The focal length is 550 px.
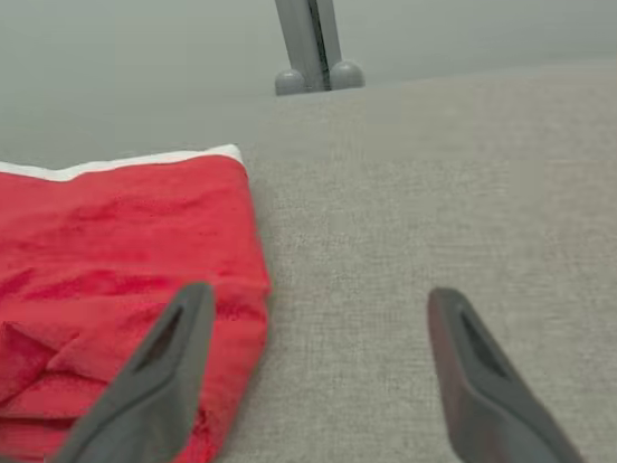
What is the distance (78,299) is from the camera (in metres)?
0.209

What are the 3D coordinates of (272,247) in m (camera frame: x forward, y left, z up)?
(0.269, 0.018, -0.008)

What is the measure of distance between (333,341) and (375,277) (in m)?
0.038

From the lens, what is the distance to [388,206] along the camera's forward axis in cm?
27.5

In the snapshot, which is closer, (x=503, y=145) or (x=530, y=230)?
(x=530, y=230)

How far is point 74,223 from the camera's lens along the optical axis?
24.2 centimetres

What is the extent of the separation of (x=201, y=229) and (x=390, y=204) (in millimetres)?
95

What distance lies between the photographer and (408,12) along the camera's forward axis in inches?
24.53

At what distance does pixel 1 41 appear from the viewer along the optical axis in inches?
27.93

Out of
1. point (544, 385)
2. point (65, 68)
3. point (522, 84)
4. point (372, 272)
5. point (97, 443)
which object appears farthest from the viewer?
point (65, 68)

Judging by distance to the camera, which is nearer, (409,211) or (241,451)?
(241,451)

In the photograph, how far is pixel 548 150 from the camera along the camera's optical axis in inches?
11.31

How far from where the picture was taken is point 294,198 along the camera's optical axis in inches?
11.66

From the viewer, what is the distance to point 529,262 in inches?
9.08

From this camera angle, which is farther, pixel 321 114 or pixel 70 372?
pixel 321 114

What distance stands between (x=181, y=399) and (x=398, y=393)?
0.130m

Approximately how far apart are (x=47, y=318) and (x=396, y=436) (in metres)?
0.131

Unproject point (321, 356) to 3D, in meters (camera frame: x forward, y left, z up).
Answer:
(0.216, -0.005, -0.050)

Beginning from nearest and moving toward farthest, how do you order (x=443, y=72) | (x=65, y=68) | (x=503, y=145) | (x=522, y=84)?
(x=503, y=145), (x=522, y=84), (x=443, y=72), (x=65, y=68)

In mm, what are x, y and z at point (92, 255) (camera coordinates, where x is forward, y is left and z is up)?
(227, 89, -10)

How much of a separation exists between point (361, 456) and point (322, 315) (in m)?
0.064

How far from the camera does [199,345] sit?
9.5 centimetres

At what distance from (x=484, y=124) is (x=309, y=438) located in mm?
212
